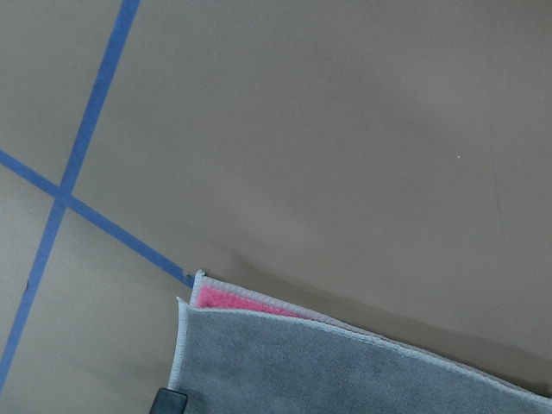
Input: How far off is pixel (254, 172) from whoever took this picture? (Unit: inches) Leave out the unit.
Output: 10
Input: Now find how far pixel (441, 244) is from pixel (367, 294). (Unit: inches) Leave out the unit.
Output: 2
Input: What's the range from the camera to pixel (25, 72)? (Unit: inches) Leave out the unit.
Output: 10
Input: Distance of pixel (100, 102) from camera < 8 inches? Yes or no?
Output: No
Input: Distance of pixel (285, 134) from the lens? (Unit: inches) Leave out the unit.
Output: 9
Input: Which is nearer to the camera, would you say: pixel (33, 167) or pixel (441, 244)?
Output: pixel (441, 244)
Input: How far from pixel (285, 134) is pixel (25, 72)? (Unit: inches) Leave out the unit.
Output: 7
Input: Depth estimate for pixel (367, 294), please. (Unit: inches) Leave out the unit.
Output: 10
